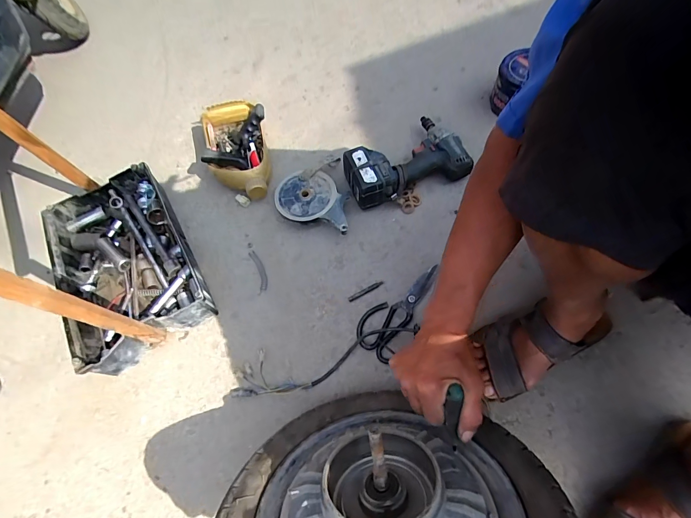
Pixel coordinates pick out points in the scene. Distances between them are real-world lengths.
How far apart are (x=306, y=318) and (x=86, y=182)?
475mm

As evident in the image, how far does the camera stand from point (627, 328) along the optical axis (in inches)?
21.36

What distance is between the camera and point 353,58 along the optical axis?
0.765 meters

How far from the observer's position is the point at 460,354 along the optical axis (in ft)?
1.295

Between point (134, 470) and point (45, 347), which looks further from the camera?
point (45, 347)

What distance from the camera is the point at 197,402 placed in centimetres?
55.8

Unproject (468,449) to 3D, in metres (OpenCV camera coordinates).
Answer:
(0.143, 0.223, 0.396)

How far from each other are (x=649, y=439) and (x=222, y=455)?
0.623m

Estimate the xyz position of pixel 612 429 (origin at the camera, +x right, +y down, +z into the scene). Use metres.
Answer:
(0.386, 0.246, 0.491)

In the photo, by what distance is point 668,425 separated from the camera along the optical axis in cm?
48.2

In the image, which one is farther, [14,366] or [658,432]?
[14,366]

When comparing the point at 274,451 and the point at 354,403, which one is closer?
the point at 274,451

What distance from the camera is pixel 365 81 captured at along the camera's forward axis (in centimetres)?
75.1

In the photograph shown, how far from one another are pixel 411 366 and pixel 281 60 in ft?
2.300

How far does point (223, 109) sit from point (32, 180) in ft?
1.532

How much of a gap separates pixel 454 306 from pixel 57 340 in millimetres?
680

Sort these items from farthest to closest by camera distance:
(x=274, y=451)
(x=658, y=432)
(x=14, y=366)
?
(x=14, y=366) → (x=658, y=432) → (x=274, y=451)

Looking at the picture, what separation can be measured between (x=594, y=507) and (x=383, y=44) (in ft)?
2.995

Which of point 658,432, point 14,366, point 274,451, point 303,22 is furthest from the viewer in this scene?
point 303,22

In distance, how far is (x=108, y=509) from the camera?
0.499 m

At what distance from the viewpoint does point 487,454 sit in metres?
0.382

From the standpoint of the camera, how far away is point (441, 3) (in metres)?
0.805

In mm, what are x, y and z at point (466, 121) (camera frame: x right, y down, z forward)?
(262, -299, 737)
